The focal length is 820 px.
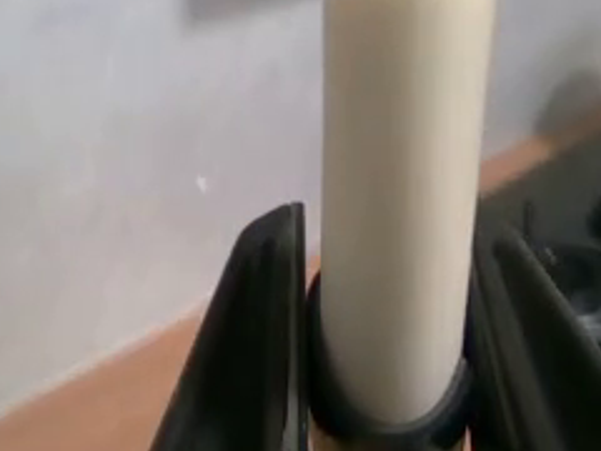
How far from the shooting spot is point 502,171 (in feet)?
3.528

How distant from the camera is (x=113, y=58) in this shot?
0.693 metres

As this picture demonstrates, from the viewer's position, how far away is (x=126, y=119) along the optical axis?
2.369 feet

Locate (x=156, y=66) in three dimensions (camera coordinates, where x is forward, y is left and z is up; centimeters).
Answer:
(72.7, 12.9, 13.9)

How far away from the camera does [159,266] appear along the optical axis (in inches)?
32.14

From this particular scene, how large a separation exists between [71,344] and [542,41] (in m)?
0.730

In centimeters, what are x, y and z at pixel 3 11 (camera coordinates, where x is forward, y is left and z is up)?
(61.2, 22.1, 15.8)

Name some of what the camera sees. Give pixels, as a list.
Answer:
- handle (401,191)

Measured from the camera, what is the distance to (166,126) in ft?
2.484

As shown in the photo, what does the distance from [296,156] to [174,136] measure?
170 millimetres

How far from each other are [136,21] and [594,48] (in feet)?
2.503

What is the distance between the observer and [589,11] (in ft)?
3.792

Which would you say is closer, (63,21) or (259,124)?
(63,21)

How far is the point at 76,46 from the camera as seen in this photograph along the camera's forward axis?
66.5 centimetres

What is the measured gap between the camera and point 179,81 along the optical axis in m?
0.751

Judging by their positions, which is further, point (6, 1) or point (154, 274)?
point (154, 274)

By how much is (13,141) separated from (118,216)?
132 mm
